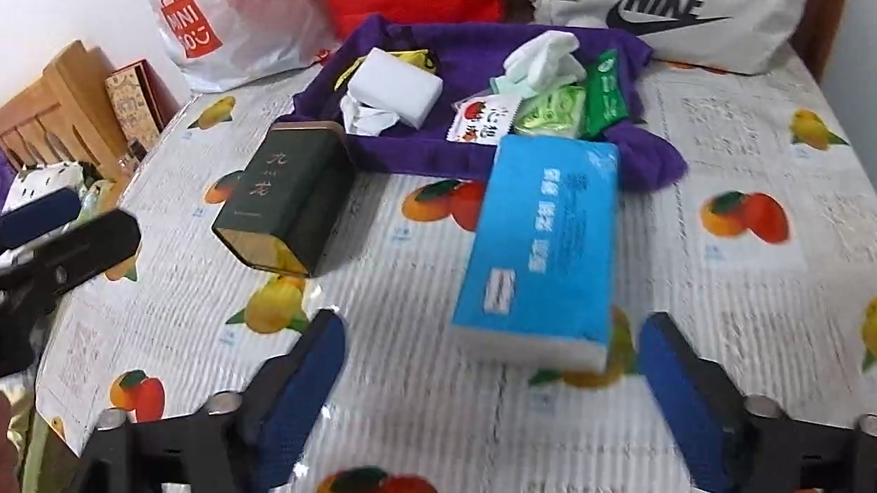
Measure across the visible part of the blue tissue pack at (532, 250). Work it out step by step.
Physical size ≈ 8.4 cm
Opposite edges: (474, 244), (613, 260)
Size in pixels = sqrt((613 - 474)^2 + (260 - 244)^2) = 140 px
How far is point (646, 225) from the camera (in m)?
0.33
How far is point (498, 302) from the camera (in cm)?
23.7
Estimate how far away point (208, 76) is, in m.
0.51
